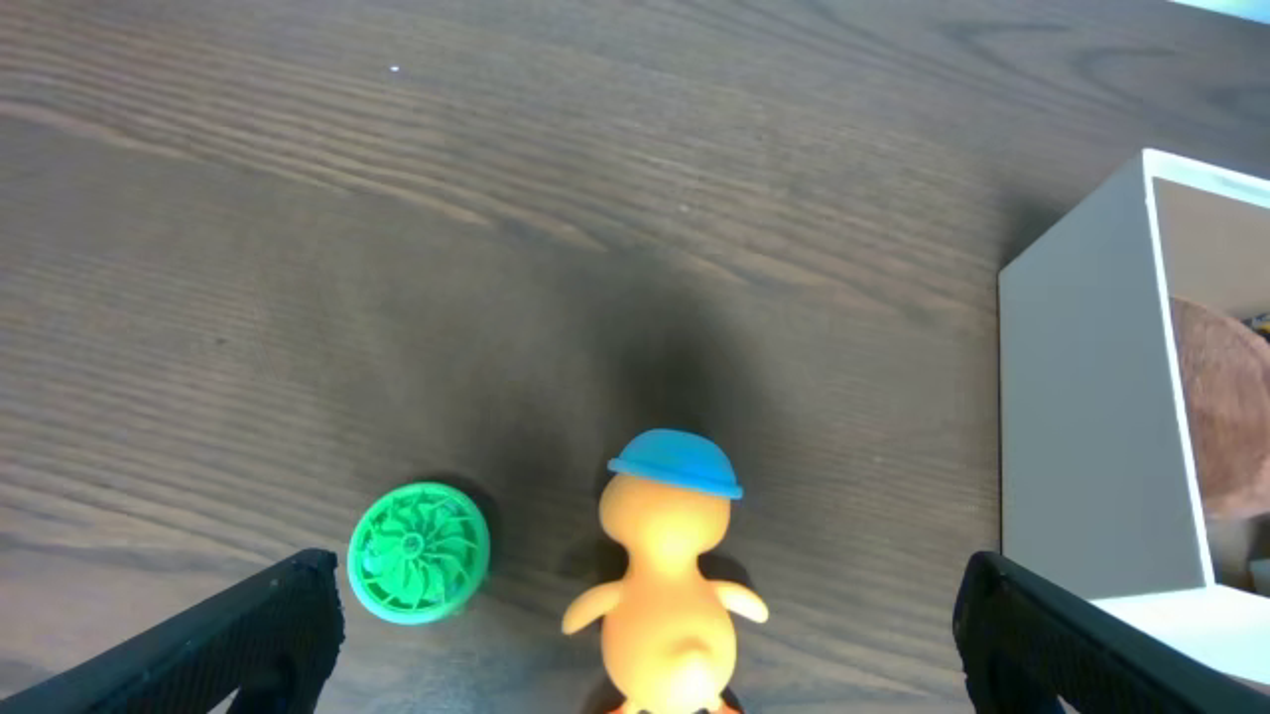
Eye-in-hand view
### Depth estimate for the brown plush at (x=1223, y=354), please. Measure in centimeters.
24.9 cm.

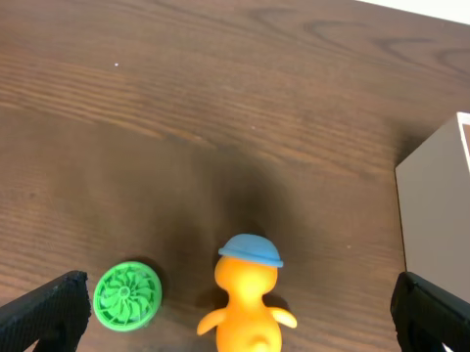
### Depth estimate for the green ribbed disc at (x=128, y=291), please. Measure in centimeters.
24.8 cm.

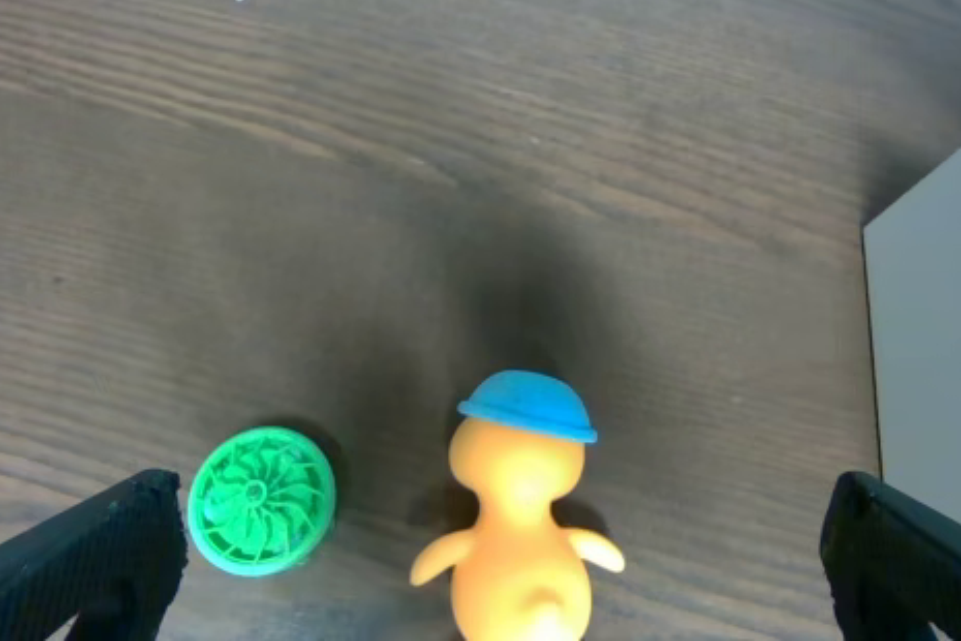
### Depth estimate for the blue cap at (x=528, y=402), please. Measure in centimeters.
24.9 cm.

